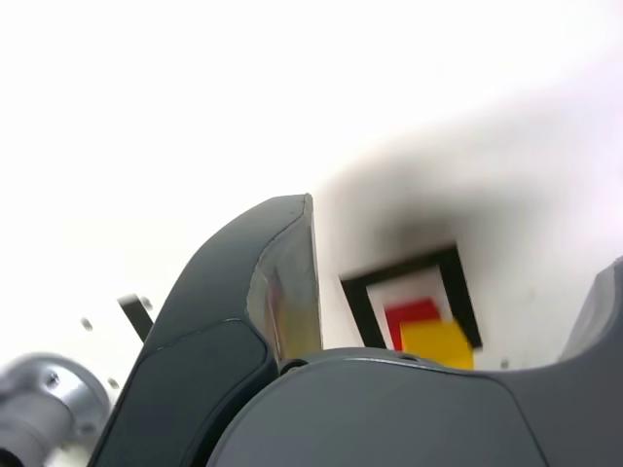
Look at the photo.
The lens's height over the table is 28.5 centimeters.
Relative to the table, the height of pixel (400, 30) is 0.0 centimeters.
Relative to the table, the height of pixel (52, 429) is 4.2 centimeters.
